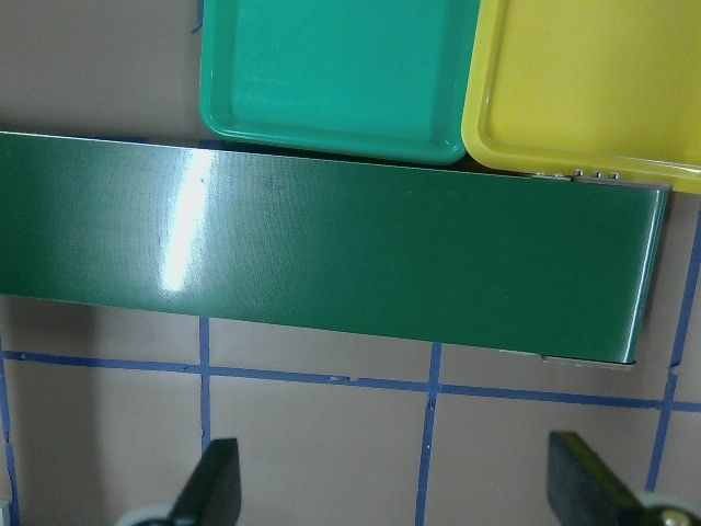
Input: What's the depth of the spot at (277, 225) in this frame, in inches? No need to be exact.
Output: around 17 in
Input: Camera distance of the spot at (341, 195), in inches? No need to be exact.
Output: around 17 in
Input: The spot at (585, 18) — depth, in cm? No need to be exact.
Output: around 45 cm
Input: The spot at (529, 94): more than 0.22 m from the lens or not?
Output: yep
